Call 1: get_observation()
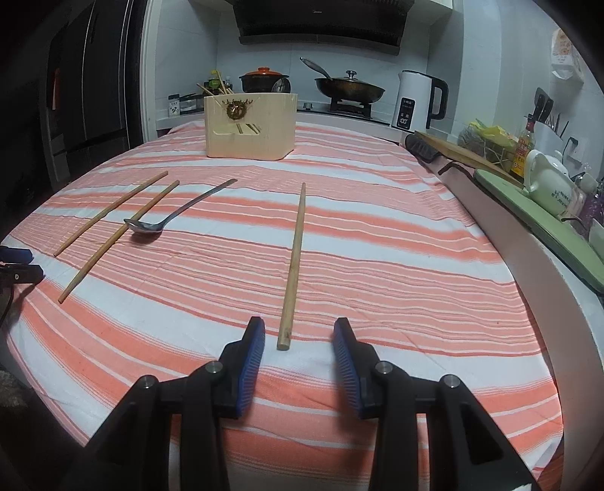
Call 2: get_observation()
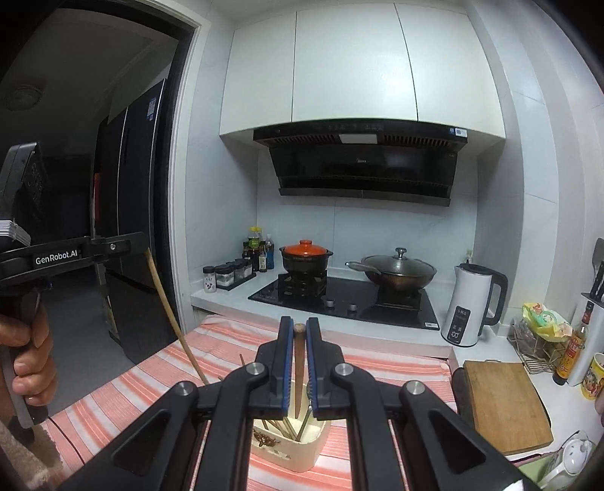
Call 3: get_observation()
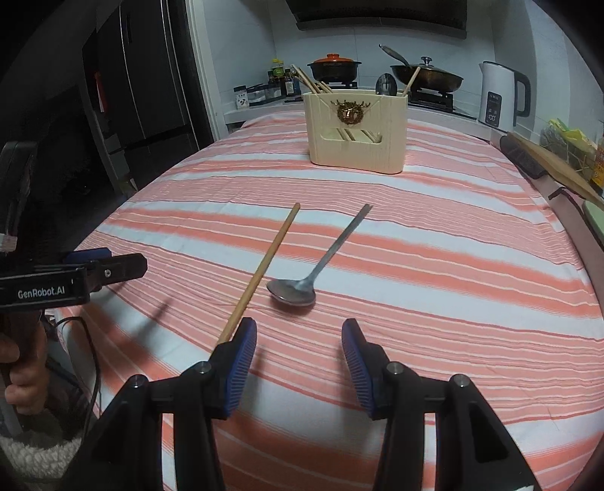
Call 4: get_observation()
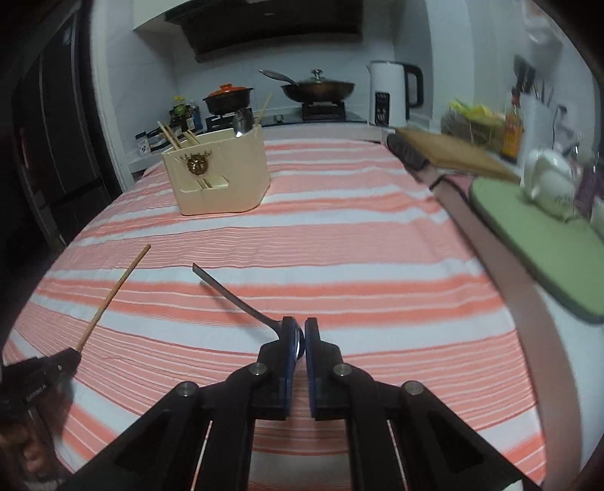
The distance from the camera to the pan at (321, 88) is 72.1 centimetres.
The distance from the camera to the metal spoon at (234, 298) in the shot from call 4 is 20.9 centimetres.
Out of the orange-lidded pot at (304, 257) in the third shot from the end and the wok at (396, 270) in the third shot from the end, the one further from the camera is the orange-lidded pot.
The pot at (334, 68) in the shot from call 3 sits 73.1 centimetres from the camera.
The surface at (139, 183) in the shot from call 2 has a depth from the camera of 89.1 centimetres.
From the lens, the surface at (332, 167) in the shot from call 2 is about 102.9 centimetres away.
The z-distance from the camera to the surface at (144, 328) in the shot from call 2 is 111.2 centimetres.
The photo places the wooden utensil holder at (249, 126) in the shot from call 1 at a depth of 35.0 centimetres.
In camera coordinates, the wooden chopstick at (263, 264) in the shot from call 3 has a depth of 21.2 centimetres.
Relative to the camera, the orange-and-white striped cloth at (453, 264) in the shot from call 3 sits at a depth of 18.4 centimetres.
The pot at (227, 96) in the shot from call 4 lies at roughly 79.4 centimetres from the camera.
